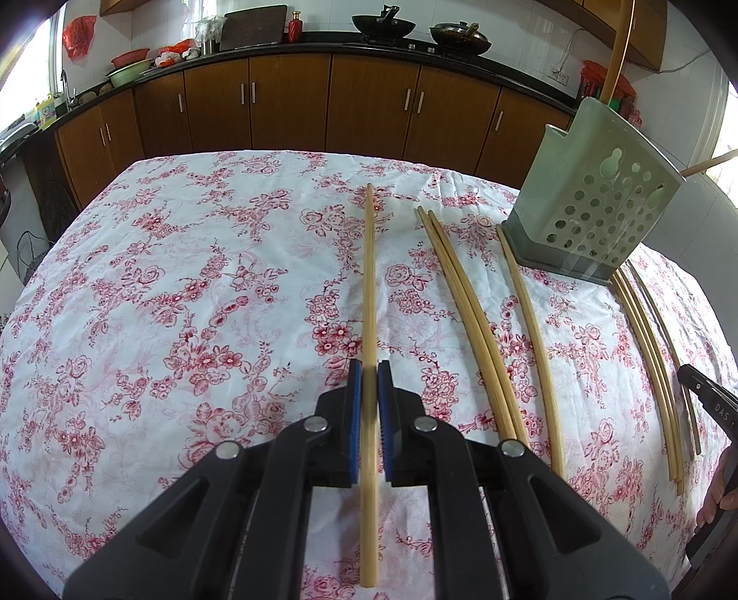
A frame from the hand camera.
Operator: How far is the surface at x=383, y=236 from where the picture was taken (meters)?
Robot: 0.188 m
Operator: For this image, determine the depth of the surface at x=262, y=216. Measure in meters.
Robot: 0.187 m
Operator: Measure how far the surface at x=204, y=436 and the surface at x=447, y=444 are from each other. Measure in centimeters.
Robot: 9.6 cm
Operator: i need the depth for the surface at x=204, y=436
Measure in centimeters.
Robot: 9.5 cm
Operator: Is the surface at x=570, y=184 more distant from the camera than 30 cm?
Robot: no
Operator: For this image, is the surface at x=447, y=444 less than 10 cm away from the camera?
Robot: yes
